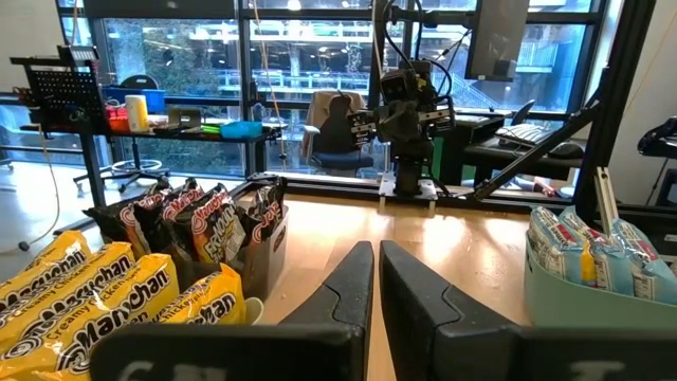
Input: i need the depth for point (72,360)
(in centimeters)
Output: 18.1 centimeters
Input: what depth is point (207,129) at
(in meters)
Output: 2.065 meters
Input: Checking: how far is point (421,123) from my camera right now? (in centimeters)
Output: 58.9 centimeters
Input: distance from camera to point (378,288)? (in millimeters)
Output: 419 millimeters
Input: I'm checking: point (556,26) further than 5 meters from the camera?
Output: no
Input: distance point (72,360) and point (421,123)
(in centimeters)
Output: 53.8 centimeters
